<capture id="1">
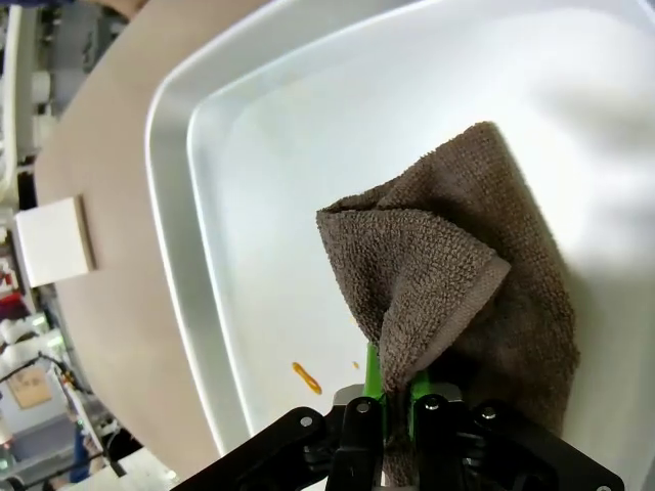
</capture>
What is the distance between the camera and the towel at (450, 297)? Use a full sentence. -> Along the camera's viewing axis, the towel at (450, 297) is 0.108 m out.
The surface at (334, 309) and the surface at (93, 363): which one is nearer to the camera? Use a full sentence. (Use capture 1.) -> Looking at the surface at (334, 309) and the surface at (93, 363), what sits nearer the lens is the surface at (334, 309).
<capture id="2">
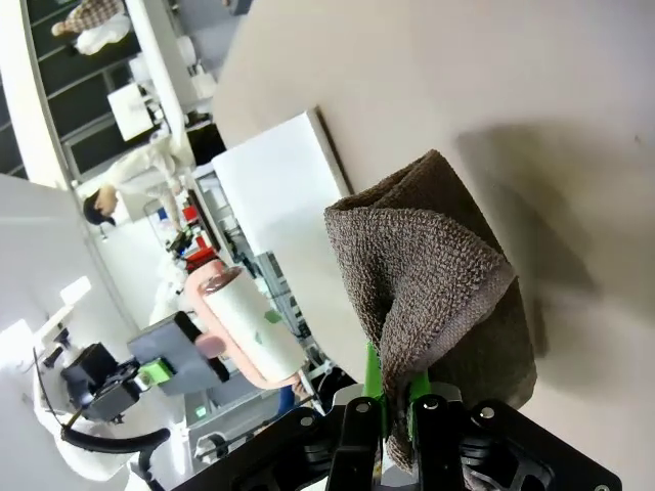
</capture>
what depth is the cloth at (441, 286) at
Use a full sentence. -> From where the picture was taken, the cloth at (441, 286) is about 0.110 m away.
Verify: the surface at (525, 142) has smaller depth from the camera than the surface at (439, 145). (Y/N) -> Y
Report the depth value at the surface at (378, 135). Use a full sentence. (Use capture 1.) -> Looking through the camera, the surface at (378, 135) is about 0.145 m away.
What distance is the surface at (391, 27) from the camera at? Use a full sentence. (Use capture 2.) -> In camera coordinates, the surface at (391, 27) has a depth of 0.185 m.
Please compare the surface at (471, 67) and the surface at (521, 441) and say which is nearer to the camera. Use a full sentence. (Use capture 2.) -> When the surface at (471, 67) and the surface at (521, 441) are compared by distance to the camera, the closer is the surface at (521, 441).
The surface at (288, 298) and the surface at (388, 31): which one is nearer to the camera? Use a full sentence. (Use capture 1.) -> Between the surface at (288, 298) and the surface at (388, 31), the one that comes first in depth is the surface at (388, 31).
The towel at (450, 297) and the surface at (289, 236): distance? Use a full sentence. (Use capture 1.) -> The vector from the towel at (450, 297) to the surface at (289, 236) has a length of 0.102 m.
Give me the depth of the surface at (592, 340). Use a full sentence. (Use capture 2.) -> The distance from the camera to the surface at (592, 340) is 0.155 m.
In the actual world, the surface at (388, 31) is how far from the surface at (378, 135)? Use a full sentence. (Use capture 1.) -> The surface at (388, 31) and the surface at (378, 135) sit about 0.044 m from each other.
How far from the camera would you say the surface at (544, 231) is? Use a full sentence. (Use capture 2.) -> Seen from the camera, the surface at (544, 231) lies at a depth of 0.161 m.
